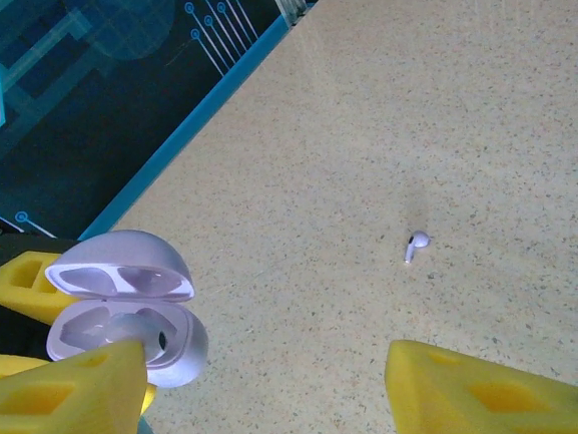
Prompt: If the goal is to get the small white earbud at [419, 240] farther from the photo's vertical midline, should I tap its left or right side?
Response: Left

Prompt: Sweeping the case lid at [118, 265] away from the small white earbud at [419, 240] means moving it which way in the image, left or right?
Response: Left

Prompt: If a sonar at the camera pinged, whose echo would come back last, the case lid or the small white earbud at [419, 240]?
Response: The small white earbud

Prompt: If the camera focused exactly on the small white earbud at [419, 240], would the case lid be blurred because it lies in front of the focus or behind the focus?
Response: In front of the focus

Prompt: Suppose the case lid stays put and the gripper edges left from the camera's view. Does the gap between them shrink?
Response: Yes

